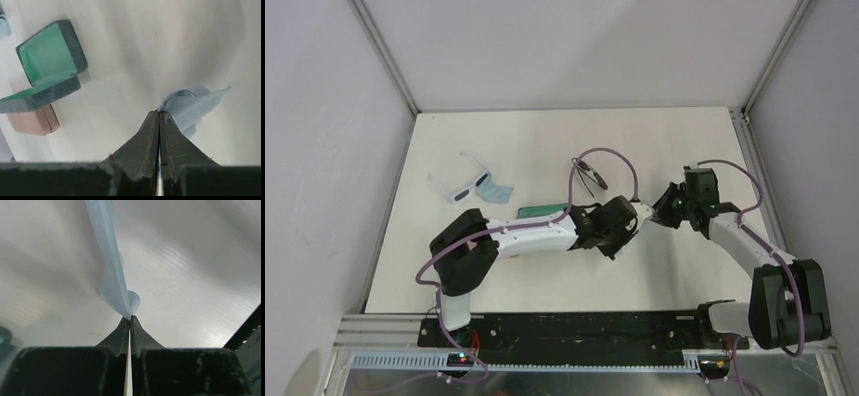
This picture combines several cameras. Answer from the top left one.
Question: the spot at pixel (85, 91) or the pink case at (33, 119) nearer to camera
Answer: The spot at pixel (85, 91).

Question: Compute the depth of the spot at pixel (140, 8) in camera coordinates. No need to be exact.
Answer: 23 cm.

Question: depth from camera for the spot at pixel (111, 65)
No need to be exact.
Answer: 29 cm.

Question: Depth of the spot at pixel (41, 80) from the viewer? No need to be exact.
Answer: 42 cm.

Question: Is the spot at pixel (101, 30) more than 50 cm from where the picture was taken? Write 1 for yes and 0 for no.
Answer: 0

